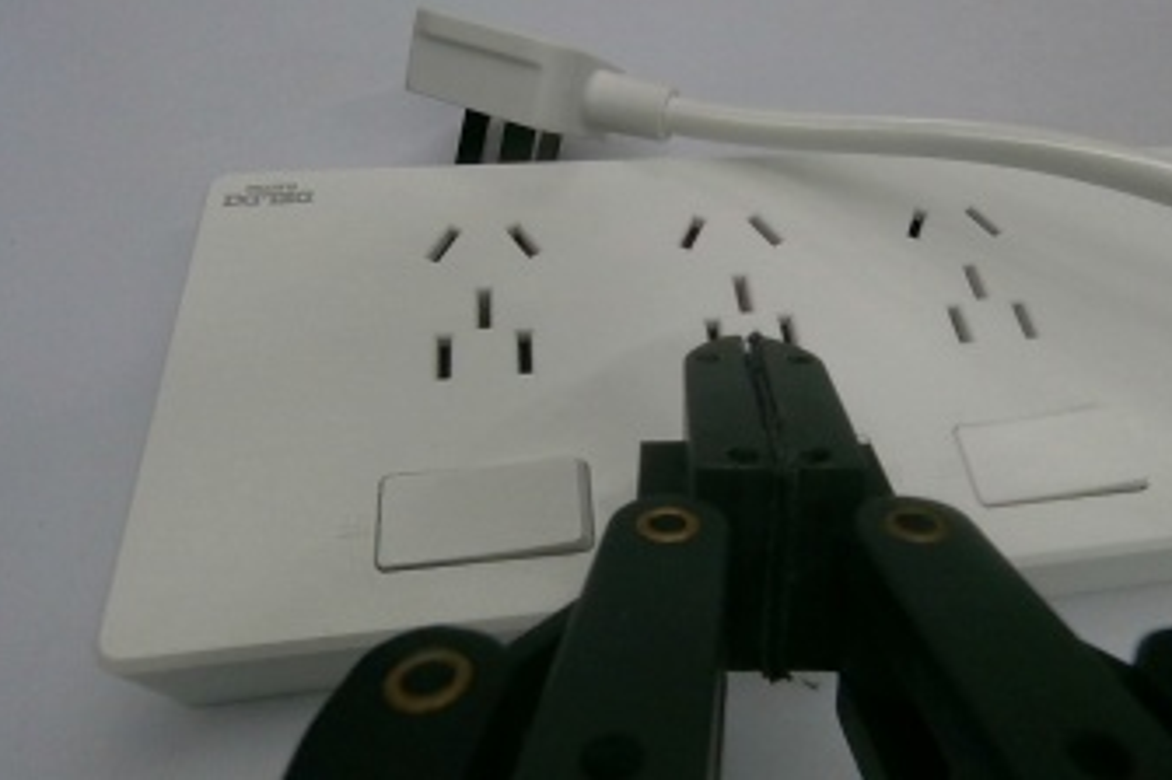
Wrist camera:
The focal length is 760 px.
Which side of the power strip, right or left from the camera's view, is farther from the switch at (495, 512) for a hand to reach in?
Right.
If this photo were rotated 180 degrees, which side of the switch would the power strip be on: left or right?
Left.
